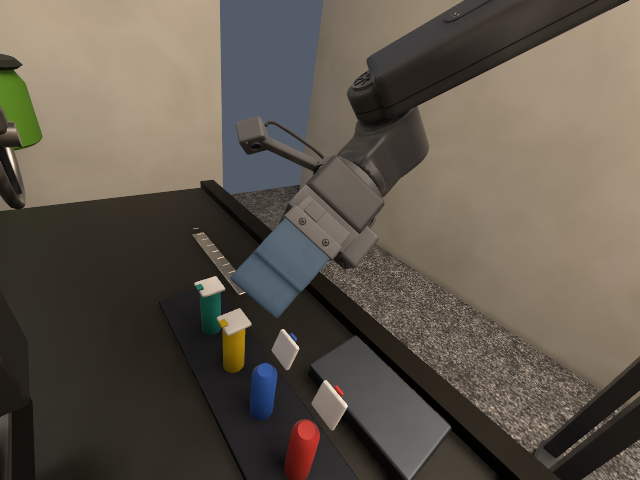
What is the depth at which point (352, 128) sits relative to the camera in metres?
2.104

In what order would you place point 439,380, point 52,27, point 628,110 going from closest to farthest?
point 439,380
point 628,110
point 52,27

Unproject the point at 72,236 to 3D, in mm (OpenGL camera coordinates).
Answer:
(-482, 7, -564)

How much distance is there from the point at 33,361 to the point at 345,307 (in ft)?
1.354

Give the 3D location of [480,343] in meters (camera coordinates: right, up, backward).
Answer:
(0.821, -0.529, -1.483)

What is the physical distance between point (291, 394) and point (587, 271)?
1.532m

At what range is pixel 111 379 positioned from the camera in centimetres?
34.6

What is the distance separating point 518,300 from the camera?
1.523 metres

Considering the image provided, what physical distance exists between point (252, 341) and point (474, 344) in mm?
1430

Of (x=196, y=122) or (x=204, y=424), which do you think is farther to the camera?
(x=196, y=122)

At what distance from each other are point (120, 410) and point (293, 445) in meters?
0.209

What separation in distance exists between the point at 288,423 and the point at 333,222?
0.259 meters

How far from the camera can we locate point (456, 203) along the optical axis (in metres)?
1.654

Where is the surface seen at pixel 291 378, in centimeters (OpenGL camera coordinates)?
(-3.8, -18.3, -38.3)

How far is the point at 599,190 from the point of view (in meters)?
1.194

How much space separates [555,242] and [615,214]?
0.758 ft

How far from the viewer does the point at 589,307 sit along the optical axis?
4.284 ft

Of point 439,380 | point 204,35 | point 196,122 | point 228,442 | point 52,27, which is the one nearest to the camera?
point 228,442

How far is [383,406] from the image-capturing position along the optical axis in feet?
1.125

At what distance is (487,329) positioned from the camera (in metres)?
1.580

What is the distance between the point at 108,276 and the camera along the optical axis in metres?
0.489

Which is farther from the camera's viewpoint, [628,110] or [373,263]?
[373,263]

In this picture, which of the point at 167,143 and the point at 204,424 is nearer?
the point at 204,424
